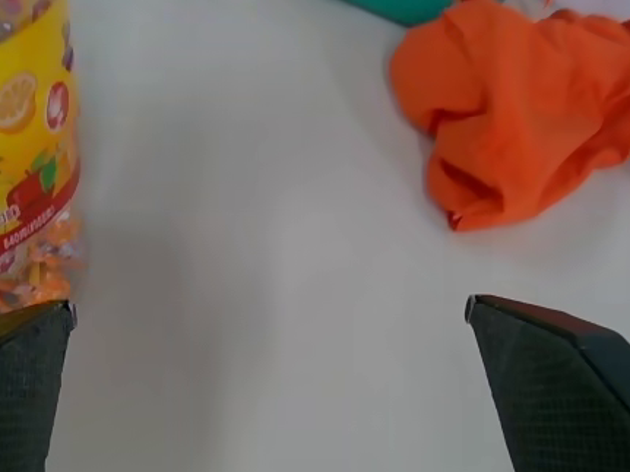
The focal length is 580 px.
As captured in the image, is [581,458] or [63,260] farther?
[63,260]

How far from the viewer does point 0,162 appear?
0.18m

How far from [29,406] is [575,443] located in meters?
0.07

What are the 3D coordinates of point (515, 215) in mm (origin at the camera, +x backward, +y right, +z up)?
(-405, 132, 13)

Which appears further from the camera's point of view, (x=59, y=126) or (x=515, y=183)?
(x=515, y=183)

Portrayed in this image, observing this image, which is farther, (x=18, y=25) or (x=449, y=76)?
(x=449, y=76)

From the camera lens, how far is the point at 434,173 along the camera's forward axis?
0.43 m

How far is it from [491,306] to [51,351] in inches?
2.91

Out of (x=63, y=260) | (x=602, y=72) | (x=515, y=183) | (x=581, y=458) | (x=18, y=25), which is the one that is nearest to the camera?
(x=581, y=458)

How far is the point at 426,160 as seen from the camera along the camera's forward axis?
1.483ft

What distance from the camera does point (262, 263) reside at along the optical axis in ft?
1.08

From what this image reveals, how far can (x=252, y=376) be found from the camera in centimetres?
27.9

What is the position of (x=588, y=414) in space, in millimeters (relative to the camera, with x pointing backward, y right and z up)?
(-72, 33, -22)

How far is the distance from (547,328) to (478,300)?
2.4cm

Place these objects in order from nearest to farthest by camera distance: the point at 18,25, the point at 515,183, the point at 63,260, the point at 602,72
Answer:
the point at 18,25
the point at 63,260
the point at 515,183
the point at 602,72

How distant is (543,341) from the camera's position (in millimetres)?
83

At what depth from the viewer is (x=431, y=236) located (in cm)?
39.4

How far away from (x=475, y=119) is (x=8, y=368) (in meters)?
0.39

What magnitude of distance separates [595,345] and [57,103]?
0.18 m

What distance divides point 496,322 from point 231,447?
18.7 centimetres

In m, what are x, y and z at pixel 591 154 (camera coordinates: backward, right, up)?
(-0.488, 0.216, 0.064)

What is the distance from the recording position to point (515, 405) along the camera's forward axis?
0.09 meters

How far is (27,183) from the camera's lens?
0.20 m
